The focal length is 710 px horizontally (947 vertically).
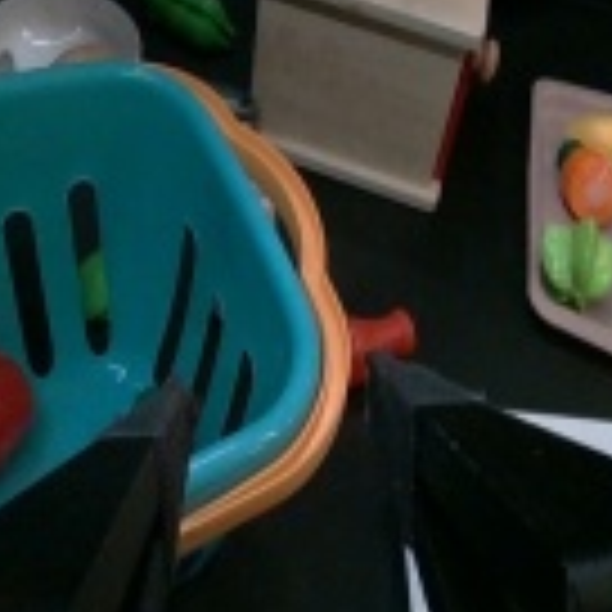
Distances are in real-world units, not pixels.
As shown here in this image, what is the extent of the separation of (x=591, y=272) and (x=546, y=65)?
0.205 metres

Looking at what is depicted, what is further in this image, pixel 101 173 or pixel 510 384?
pixel 510 384

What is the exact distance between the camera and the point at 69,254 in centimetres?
32.6

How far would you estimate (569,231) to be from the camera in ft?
1.427

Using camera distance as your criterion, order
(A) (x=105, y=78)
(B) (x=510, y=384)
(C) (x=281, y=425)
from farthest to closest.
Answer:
(B) (x=510, y=384) → (A) (x=105, y=78) → (C) (x=281, y=425)

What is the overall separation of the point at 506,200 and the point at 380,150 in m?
0.093

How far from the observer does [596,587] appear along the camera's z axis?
7.4 cm

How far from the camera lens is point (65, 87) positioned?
0.295 m

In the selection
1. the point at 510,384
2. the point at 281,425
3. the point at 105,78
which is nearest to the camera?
the point at 281,425

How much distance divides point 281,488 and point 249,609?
0.121 m

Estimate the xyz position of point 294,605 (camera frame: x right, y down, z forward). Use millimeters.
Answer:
(-5, 100, 317)

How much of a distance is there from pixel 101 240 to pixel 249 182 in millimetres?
94

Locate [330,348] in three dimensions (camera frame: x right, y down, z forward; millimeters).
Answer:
(8, 11, 239)

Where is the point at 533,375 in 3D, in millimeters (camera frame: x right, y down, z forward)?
(128, 29, 405)

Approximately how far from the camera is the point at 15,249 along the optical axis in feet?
1.033

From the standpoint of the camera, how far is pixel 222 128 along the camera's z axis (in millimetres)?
297

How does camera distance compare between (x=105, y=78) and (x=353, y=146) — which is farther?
(x=353, y=146)

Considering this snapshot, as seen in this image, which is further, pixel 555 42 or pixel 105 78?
pixel 555 42

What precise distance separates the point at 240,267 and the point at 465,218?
23.1 centimetres

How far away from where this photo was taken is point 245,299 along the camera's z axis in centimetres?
27.4

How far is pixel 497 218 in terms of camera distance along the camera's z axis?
0.469 m

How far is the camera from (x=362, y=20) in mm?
410

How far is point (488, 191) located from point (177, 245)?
0.244m
